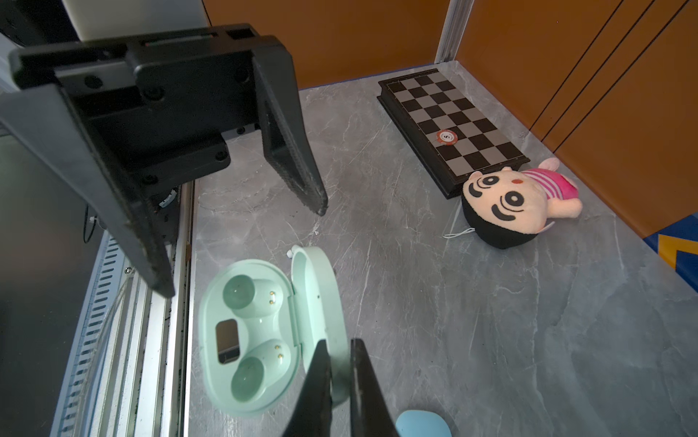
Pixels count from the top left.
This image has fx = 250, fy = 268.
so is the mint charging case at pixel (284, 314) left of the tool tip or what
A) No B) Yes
B

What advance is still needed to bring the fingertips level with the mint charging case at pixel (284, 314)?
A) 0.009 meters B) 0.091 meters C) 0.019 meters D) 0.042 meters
C

